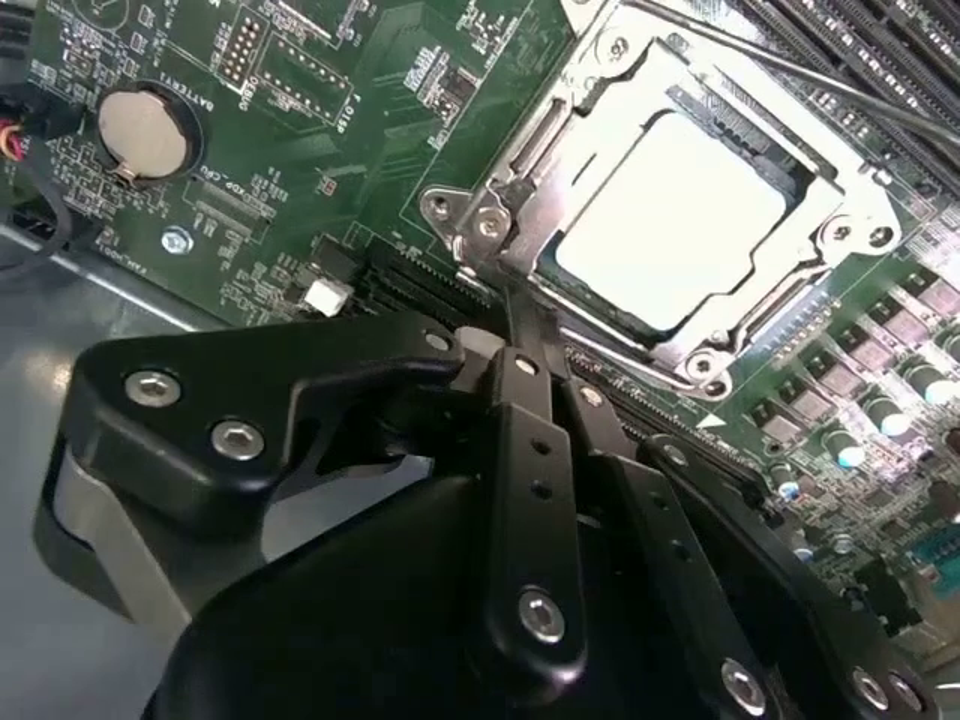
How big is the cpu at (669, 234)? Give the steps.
Actual size ≈ 4.4 cm
Edge pixels: (615, 305), (733, 153)
Size in the image = √((733 − 615)² + (305 − 153)²) = 192 px
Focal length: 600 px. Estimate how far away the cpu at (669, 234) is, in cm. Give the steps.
Depth = focal length × actual size ÷ size in the image = 600 × 4.4 ÷ 192 = 13.8 cm
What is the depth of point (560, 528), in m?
0.077
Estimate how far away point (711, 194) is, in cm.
13.6
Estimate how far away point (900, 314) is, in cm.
15.2
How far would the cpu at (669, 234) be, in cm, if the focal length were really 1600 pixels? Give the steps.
Depth = focal length × actual size ÷ size in the image = 1600 × 4.4 ÷ 192 = 36.7 cm
